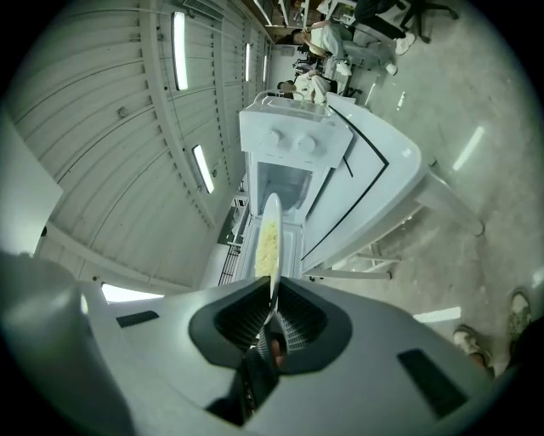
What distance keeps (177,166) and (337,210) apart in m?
2.72

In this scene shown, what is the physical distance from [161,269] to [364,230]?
304.1 cm

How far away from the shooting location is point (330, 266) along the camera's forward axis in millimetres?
658

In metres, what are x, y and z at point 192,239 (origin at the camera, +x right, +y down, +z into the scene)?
(-2.066, 0.602, 2.937)

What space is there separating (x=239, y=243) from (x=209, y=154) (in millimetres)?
2455

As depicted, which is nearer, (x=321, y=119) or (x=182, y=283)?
(x=321, y=119)

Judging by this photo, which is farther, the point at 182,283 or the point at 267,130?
the point at 182,283

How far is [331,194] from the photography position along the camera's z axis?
0.34 metres

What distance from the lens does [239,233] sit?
11.175 feet

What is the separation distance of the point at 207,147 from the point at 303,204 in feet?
10.86

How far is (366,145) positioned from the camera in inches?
7.57

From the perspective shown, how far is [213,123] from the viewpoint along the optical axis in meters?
2.66

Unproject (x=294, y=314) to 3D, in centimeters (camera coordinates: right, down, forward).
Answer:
(1.6, 7.2, 7.9)

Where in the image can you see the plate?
(269, 242)

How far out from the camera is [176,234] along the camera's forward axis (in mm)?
2313

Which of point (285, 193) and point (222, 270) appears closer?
point (285, 193)

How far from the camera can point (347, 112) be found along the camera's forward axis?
10.21 inches

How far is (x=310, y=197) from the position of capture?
16.54 inches
